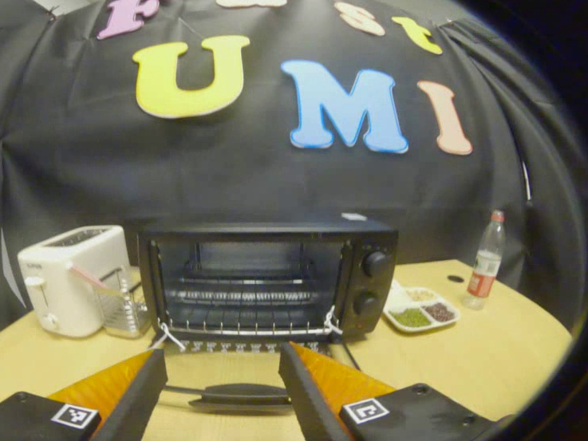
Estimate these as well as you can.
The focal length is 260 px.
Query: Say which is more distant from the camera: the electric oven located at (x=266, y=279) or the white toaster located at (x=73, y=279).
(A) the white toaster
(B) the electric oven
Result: B
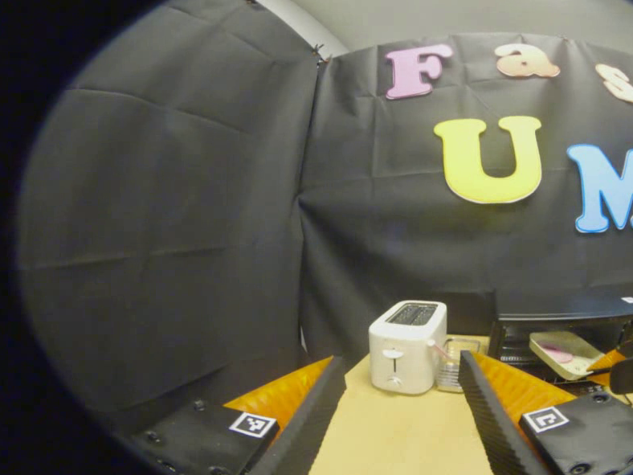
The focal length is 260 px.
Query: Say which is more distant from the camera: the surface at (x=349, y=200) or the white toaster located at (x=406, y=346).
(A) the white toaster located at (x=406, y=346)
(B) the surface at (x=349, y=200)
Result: B
